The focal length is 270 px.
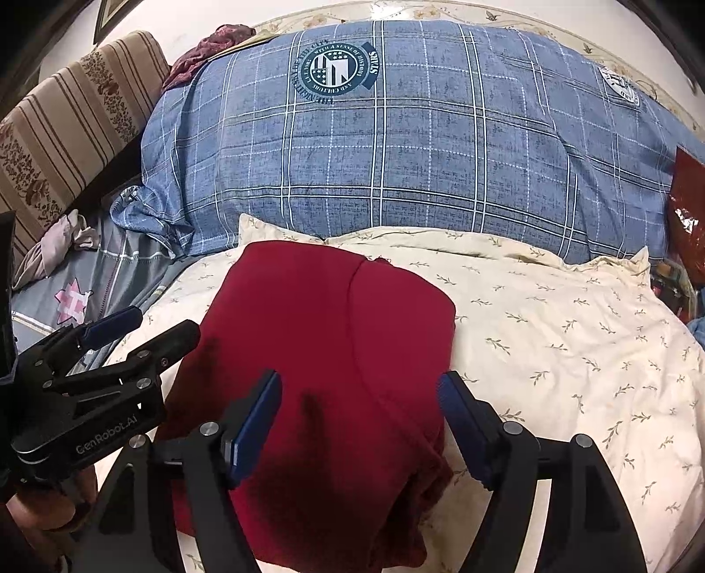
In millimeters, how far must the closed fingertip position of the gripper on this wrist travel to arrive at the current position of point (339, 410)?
22

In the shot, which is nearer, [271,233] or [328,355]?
[328,355]

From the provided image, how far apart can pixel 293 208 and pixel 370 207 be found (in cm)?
12.5

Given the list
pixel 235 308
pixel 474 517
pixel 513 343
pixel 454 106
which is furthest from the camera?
pixel 454 106

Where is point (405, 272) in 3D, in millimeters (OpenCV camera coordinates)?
(40, -21, 215)

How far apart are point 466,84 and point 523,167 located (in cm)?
15.5

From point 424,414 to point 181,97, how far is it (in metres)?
0.71

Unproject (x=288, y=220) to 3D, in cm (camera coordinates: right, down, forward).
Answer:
(-11.0, -13.0, 42.6)

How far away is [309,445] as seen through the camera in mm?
115

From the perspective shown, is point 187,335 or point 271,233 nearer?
point 187,335

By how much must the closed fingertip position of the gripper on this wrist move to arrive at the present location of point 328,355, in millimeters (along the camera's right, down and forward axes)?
(-17, -3, 30)

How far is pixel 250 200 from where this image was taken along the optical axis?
426 mm

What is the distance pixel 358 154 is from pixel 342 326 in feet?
1.02

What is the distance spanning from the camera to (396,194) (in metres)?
0.37

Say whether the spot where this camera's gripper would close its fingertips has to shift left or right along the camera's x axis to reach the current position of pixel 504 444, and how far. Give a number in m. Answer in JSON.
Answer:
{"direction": "right", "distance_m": 0.044}

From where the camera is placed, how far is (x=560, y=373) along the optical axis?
178mm

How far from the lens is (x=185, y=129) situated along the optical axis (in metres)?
0.41

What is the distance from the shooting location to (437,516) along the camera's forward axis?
123 millimetres

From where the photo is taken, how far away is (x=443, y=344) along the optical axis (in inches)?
6.52

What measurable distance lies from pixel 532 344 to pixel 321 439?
210 millimetres

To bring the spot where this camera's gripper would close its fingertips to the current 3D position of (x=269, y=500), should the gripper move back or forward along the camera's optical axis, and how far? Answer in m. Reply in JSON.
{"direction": "back", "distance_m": 0.037}

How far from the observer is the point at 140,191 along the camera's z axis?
433 millimetres

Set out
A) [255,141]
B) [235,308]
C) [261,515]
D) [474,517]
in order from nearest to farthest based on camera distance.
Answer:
1. [261,515]
2. [474,517]
3. [235,308]
4. [255,141]

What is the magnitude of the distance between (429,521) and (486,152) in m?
0.43

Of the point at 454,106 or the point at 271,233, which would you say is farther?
the point at 271,233

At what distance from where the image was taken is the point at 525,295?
10.90 inches

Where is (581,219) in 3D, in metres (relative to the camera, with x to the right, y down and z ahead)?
(0.348, -0.123, 0.296)
